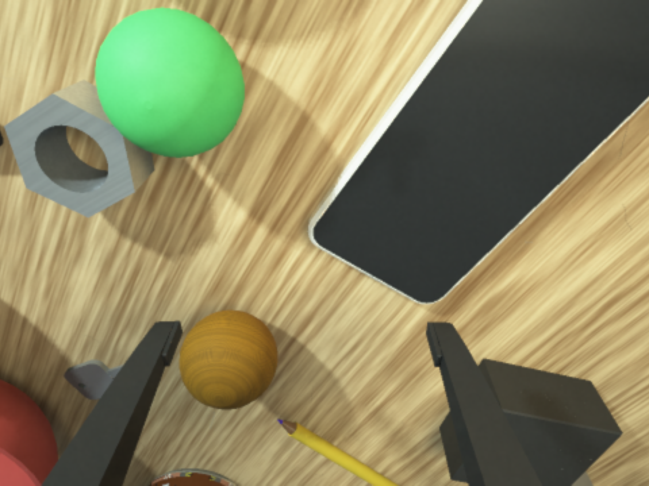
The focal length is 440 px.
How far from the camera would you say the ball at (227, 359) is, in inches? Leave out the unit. 7.0
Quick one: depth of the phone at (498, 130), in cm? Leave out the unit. 15.4
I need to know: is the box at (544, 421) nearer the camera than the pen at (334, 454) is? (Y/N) Y.
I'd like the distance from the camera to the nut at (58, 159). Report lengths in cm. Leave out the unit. 16.3
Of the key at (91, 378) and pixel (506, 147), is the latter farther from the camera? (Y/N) N.
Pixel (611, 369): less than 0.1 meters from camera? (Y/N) N.
